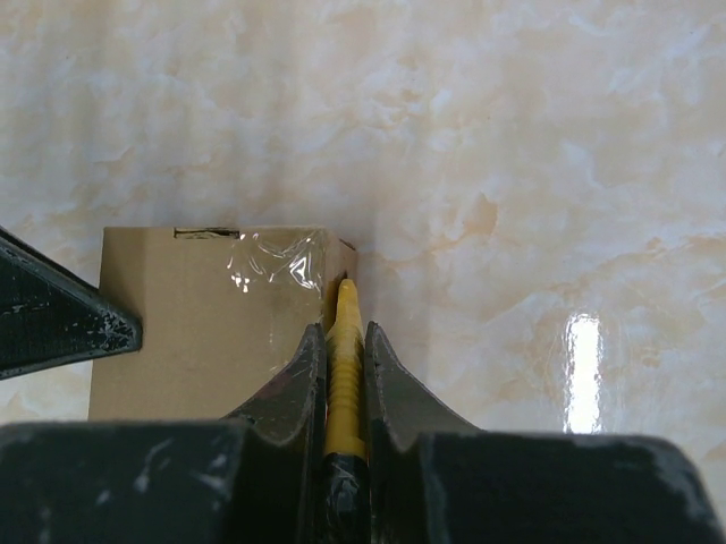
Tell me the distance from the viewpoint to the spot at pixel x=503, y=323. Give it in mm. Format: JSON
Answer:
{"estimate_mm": 213}
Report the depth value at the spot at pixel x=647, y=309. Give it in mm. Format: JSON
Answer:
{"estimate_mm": 201}
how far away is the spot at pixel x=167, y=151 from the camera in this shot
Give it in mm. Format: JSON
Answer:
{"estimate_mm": 258}
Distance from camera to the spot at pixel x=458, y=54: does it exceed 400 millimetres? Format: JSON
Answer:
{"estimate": false}
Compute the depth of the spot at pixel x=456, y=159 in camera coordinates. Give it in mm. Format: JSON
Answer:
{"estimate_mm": 224}
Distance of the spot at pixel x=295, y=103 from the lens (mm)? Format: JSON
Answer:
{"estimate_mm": 244}
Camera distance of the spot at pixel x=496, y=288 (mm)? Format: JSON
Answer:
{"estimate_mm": 215}
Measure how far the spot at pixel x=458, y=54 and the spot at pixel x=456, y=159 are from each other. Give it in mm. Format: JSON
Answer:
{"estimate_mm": 56}
